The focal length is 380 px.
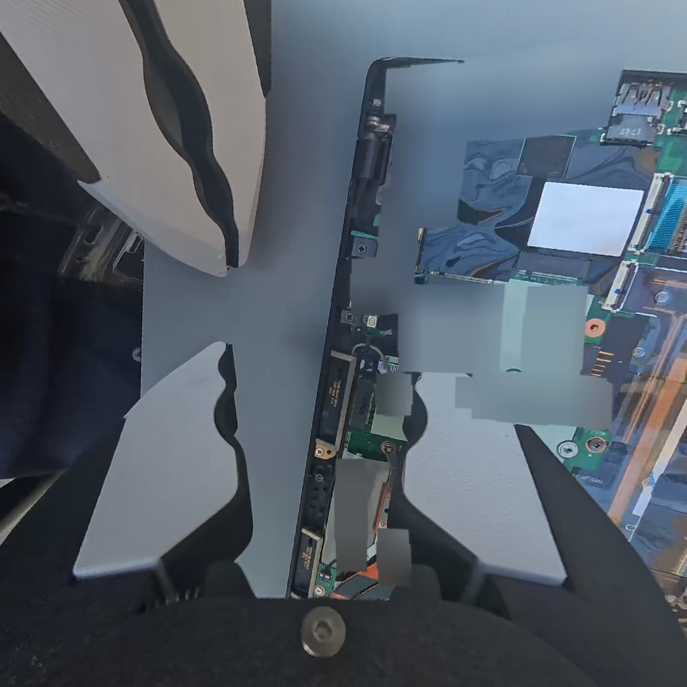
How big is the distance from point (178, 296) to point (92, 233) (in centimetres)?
9.1

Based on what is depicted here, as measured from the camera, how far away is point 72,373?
0.891 feet

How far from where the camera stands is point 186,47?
100 millimetres

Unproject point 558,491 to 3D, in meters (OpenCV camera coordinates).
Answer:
(0.042, 0.030, 0.075)

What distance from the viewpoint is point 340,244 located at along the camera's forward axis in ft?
0.483

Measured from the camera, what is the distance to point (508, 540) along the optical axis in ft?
0.213

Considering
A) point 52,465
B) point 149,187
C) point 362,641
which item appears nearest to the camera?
point 362,641

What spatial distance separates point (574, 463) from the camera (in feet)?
0.484

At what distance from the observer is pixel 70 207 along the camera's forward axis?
0.678 feet

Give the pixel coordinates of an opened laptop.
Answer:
(340, 309)

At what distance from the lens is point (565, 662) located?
0.046m

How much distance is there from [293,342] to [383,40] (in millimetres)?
116

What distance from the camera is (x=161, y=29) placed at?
95mm

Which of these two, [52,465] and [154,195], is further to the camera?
[52,465]

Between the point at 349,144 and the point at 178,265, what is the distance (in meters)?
0.091

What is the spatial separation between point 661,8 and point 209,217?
0.496ft

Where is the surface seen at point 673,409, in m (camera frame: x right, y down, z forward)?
(0.116, 0.024, 0.139)

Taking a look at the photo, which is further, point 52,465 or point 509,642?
point 52,465
